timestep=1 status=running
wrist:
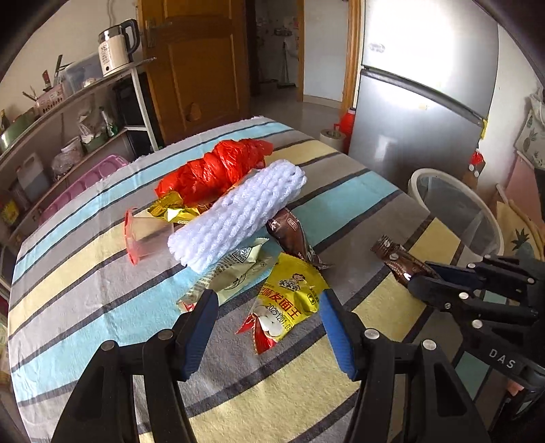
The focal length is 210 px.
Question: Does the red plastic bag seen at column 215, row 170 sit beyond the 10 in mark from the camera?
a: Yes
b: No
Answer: b

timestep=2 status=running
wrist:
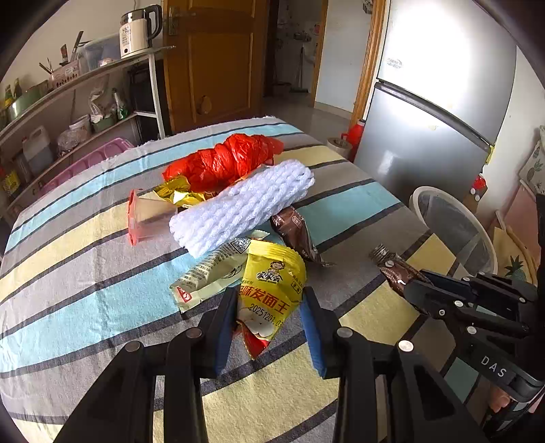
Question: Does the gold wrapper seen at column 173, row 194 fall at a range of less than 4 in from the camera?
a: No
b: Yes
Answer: a

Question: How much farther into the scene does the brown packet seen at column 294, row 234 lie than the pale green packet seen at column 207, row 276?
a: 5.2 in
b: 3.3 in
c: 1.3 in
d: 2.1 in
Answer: c

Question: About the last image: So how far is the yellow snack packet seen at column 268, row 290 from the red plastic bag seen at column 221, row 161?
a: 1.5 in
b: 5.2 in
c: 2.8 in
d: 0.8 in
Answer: b

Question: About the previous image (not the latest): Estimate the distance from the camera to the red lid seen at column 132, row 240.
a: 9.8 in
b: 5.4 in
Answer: b

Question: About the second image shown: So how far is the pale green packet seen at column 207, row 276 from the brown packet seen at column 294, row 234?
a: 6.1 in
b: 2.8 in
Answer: b

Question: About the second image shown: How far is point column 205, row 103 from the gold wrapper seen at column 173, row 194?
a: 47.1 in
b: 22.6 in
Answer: a

